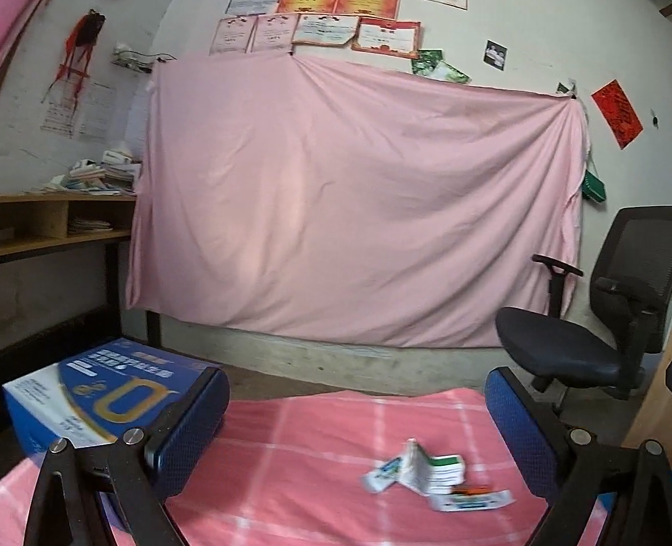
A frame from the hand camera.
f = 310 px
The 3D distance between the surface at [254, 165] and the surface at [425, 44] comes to 0.88 m.
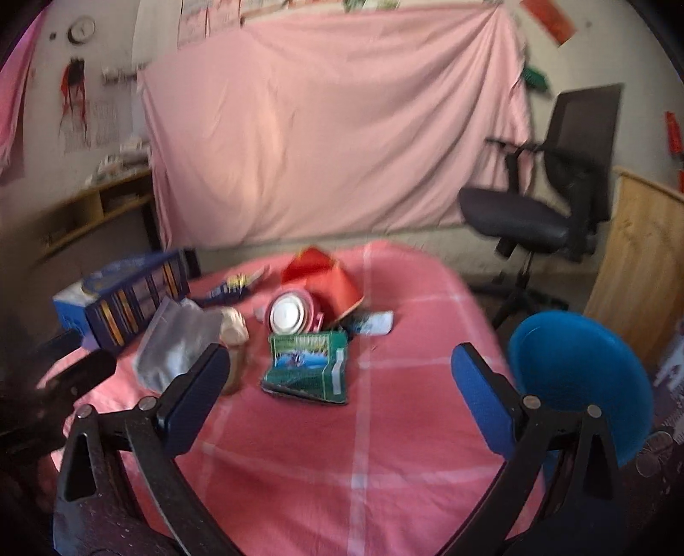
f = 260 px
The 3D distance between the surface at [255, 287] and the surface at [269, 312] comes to 0.09 m.
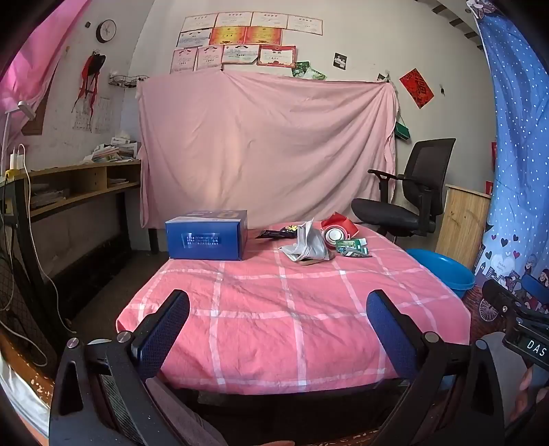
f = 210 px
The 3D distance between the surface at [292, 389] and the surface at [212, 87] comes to 1.57 m.
